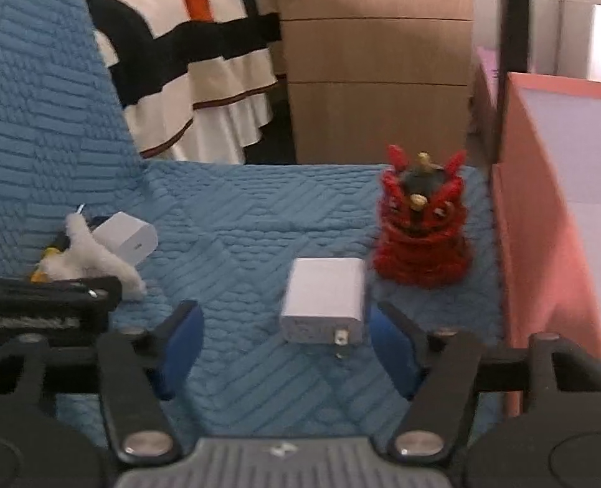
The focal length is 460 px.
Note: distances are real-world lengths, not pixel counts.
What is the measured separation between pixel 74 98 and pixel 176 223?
0.548 feet

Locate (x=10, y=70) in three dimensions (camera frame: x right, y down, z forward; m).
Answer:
(-0.258, -0.150, 0.329)

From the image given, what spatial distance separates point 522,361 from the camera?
87 mm

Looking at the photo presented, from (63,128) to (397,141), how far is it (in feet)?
2.70

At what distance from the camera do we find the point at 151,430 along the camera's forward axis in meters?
0.06

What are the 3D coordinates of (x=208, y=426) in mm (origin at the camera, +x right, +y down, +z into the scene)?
(-57, 117, 273)

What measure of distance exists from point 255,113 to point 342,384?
0.81 meters

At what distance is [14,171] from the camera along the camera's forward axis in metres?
0.34

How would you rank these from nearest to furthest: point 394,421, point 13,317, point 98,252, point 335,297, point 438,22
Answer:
point 13,317
point 394,421
point 335,297
point 98,252
point 438,22

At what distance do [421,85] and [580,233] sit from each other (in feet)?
2.29

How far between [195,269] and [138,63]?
1.143ft

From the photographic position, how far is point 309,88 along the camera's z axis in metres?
1.02

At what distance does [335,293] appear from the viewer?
316mm

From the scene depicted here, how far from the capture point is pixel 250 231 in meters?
0.42

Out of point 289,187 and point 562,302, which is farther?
point 289,187

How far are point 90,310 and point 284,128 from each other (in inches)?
39.88

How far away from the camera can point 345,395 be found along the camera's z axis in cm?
28.4

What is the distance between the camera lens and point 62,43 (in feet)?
1.25

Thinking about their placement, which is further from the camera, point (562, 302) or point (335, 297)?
point (335, 297)

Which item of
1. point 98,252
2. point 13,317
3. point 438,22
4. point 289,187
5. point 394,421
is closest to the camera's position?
point 13,317

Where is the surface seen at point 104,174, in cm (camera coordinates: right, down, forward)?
(-21.0, -7.2, 45.9)

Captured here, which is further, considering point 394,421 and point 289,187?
point 289,187

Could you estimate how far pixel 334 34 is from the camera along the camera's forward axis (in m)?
0.92
